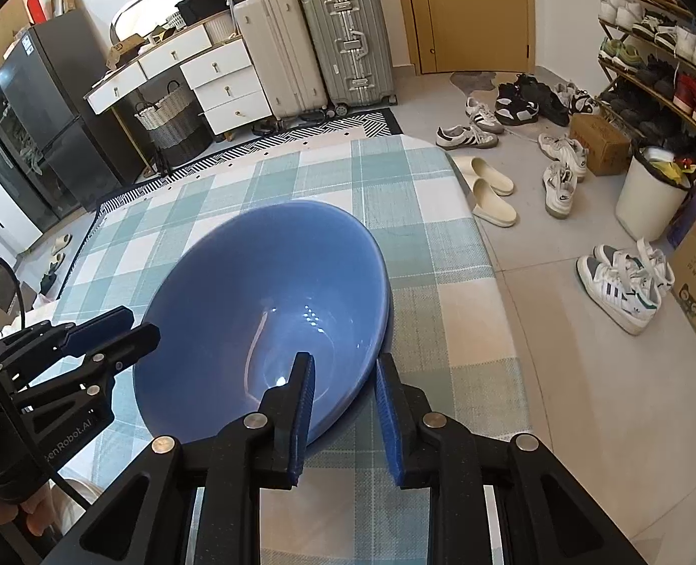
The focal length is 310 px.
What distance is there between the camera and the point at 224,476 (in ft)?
0.173

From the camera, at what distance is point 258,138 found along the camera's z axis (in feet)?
5.173

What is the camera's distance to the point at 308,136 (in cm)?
145.5

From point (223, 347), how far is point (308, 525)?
0.157 metres

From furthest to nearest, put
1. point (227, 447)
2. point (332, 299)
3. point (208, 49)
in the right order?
point (208, 49), point (332, 299), point (227, 447)

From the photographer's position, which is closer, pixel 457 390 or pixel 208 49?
pixel 457 390

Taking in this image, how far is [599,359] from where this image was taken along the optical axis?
58.9cm

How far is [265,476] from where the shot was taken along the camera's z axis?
2.40 inches

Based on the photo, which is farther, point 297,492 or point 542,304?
point 542,304

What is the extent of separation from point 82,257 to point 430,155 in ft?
2.358

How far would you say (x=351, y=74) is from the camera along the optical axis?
1.329 m

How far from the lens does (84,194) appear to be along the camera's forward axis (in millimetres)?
1624

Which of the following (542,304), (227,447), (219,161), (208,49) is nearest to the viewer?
(227,447)

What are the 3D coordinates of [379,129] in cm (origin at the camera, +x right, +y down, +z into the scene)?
(15.5, -74.9, 136.8)

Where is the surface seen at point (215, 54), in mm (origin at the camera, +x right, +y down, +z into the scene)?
(-664, -1162, 1134)

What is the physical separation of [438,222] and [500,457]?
293 mm

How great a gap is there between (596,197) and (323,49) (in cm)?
140.3

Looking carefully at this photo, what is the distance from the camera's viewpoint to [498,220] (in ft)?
2.904

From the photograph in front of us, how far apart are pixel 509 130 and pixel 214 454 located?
1.584m

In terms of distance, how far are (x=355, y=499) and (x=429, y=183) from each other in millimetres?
350

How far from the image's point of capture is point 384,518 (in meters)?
0.179

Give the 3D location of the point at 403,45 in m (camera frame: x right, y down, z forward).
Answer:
(0.383, -1.590, 1.594)
